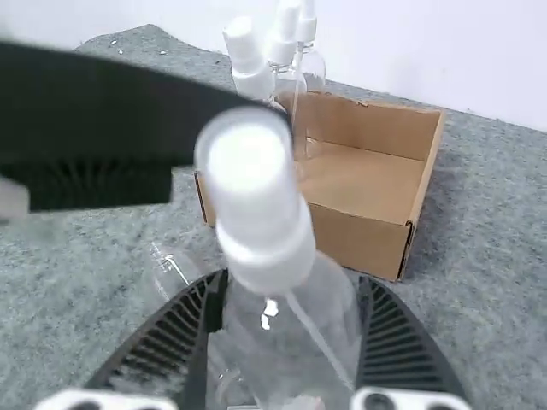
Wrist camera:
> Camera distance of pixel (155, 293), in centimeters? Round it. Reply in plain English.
Pixel (155, 293) sits 25 centimeters from the camera.
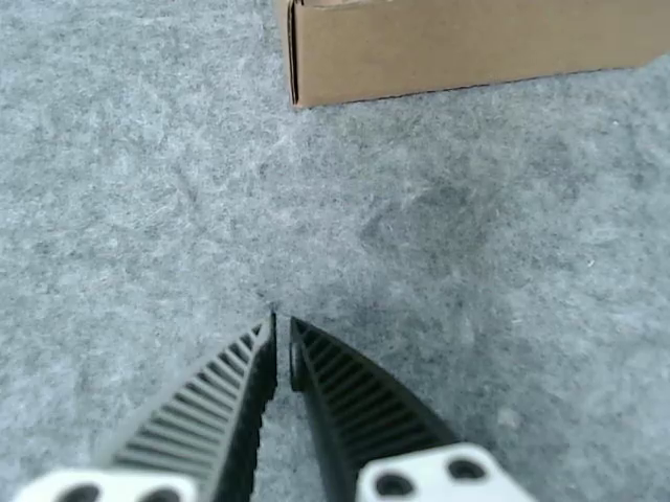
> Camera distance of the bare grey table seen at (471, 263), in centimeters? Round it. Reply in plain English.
The bare grey table seen at (471, 263) sits 15 centimeters from the camera.
